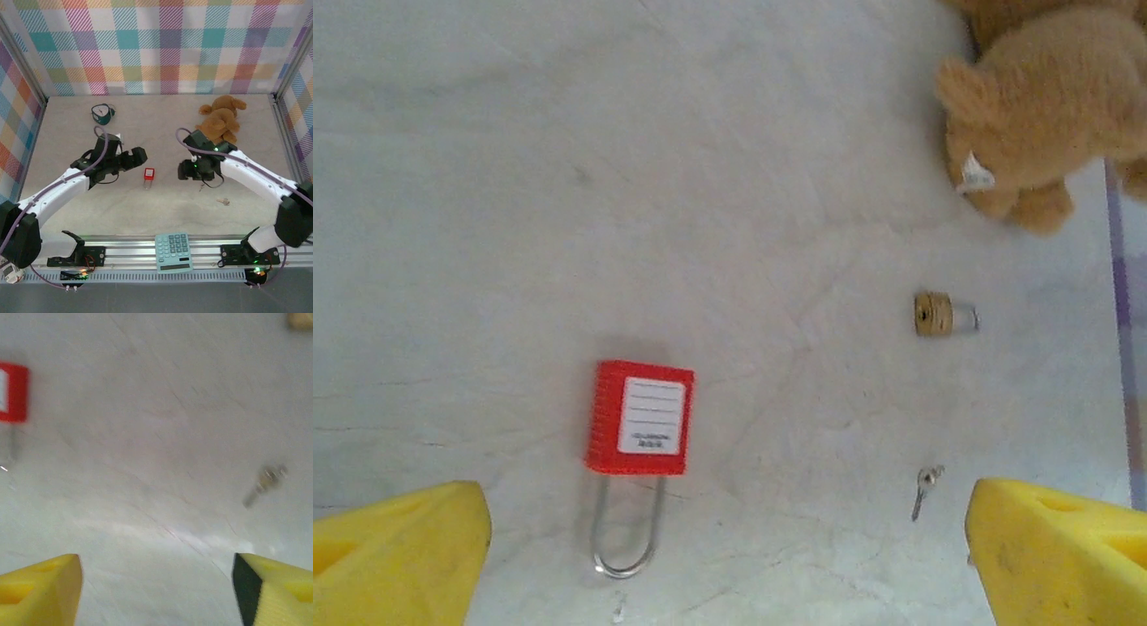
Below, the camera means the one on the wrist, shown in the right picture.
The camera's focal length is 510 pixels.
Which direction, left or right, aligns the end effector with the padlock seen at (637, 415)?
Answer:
I'd say left.
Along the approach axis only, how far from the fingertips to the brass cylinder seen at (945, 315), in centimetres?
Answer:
24.7 centimetres.
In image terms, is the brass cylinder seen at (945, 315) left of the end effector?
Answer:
No.
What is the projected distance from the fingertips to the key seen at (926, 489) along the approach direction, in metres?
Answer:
Still 0.188 metres.
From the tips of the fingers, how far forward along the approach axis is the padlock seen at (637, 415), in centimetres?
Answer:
Approximately 10.1 centimetres.
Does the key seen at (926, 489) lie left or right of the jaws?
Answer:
That's right.
